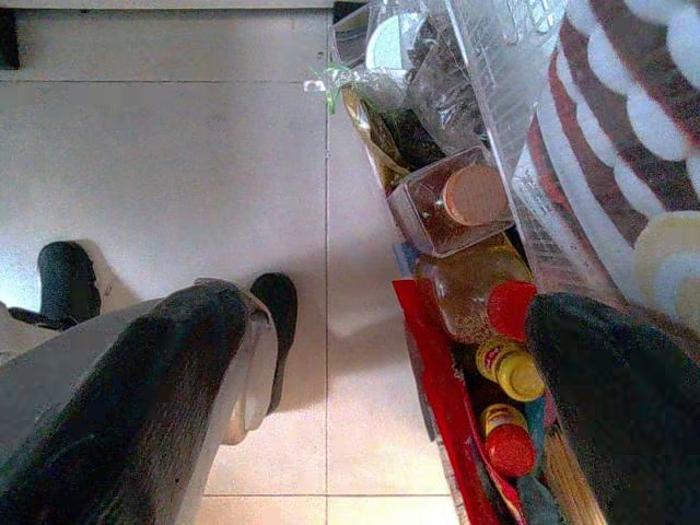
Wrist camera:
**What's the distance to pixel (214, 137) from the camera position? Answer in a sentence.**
Pixel (214, 137) has a depth from the camera of 61.9 cm.

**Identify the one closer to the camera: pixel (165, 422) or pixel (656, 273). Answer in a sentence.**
Comparing pixel (165, 422) and pixel (656, 273), the smaller distance from the camera belongs to pixel (165, 422).

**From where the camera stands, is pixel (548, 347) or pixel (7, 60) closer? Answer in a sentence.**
Between pixel (7, 60) and pixel (548, 347), the nearer to the camera turns out to be pixel (548, 347).

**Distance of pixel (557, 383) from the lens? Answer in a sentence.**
The distance between the lens and pixel (557, 383) is 9.3 cm.

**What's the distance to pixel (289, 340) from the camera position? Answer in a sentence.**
Pixel (289, 340) sits 61.5 cm from the camera.

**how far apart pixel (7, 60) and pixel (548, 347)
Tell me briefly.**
Straight-line distance, pixel (7, 60) to pixel (548, 347): 76.1 cm.

